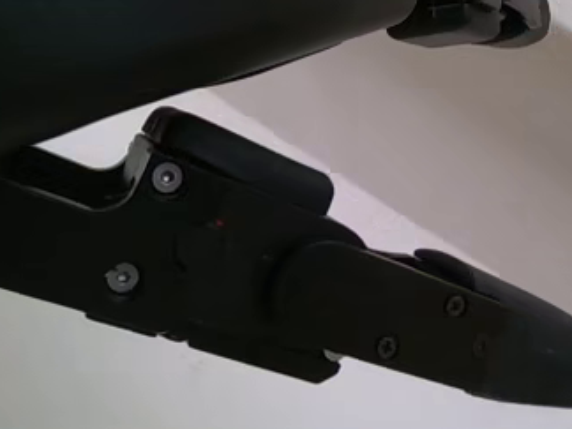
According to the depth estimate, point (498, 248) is 0.449m from the camera.
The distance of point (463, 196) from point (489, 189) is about 0.018m.
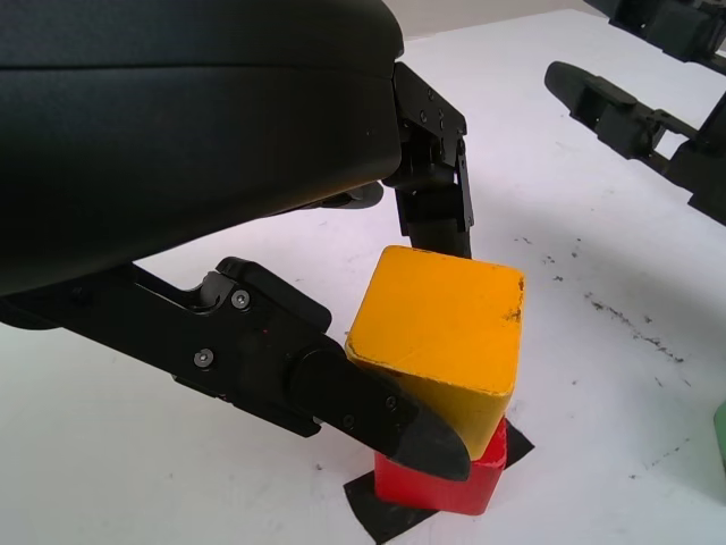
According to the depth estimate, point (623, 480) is 0.193m from the camera.
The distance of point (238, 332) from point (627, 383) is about 0.211m.
